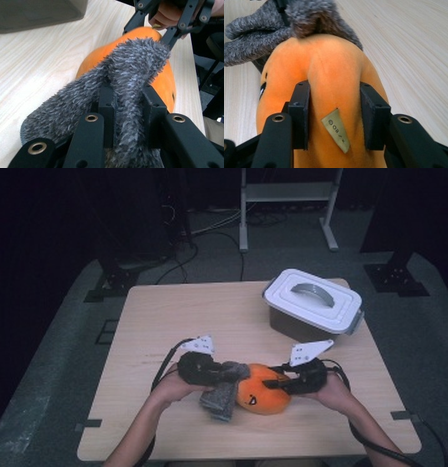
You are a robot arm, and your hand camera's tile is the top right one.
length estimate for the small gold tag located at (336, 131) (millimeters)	19
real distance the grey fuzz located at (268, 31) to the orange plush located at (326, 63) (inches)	3.2
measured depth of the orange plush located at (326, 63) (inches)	3.5
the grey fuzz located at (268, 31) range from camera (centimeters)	14.3
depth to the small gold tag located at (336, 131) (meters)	0.081
